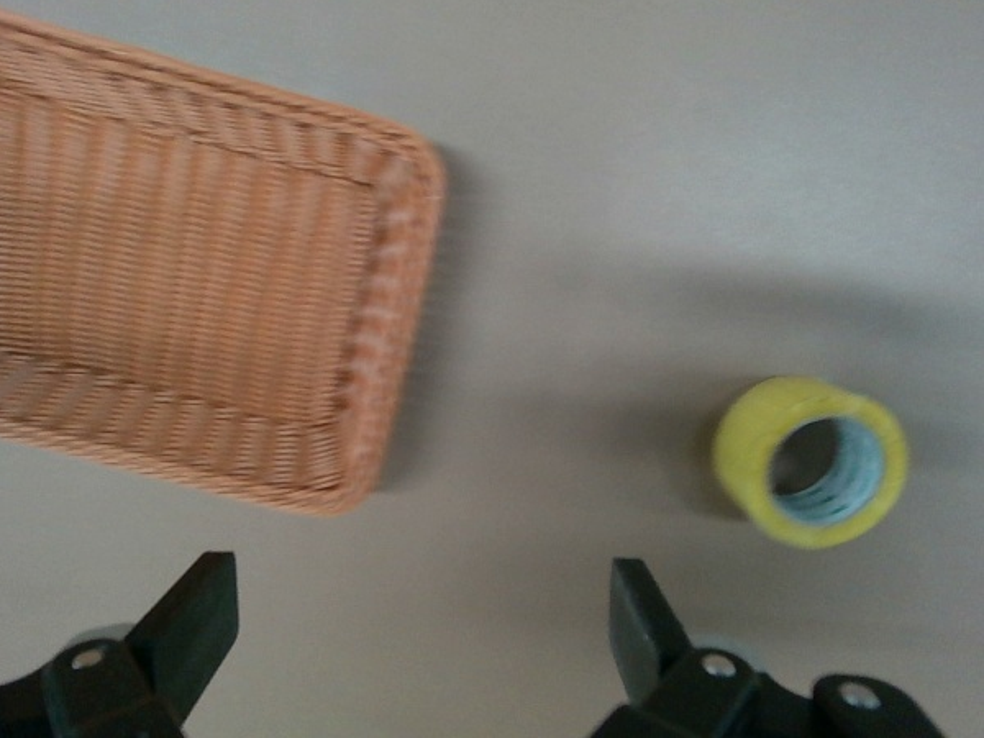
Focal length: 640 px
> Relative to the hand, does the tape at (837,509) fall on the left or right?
Right
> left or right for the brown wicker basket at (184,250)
Left
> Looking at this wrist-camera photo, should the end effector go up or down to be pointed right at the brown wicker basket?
Up
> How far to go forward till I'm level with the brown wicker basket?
Around 10.5 inches
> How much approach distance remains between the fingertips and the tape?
Around 10.6 inches
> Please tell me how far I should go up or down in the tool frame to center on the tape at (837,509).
2.8 inches down
